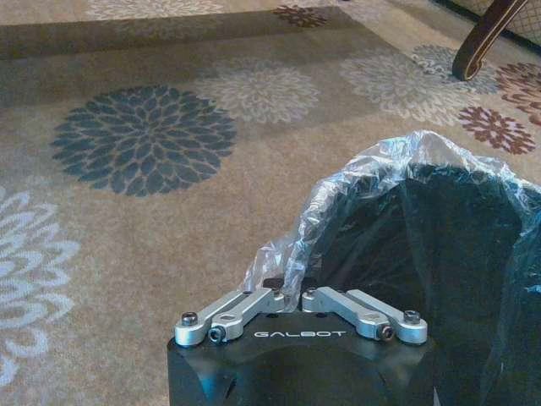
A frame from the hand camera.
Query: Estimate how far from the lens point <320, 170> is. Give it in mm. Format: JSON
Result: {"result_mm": 724}
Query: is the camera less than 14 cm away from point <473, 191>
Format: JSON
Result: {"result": false}
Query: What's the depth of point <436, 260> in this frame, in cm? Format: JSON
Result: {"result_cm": 24.1}
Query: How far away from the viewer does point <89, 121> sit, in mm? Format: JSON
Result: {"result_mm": 724}
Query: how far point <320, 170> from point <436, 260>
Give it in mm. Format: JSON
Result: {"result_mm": 497}
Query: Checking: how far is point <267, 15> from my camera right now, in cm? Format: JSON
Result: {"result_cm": 123.9}
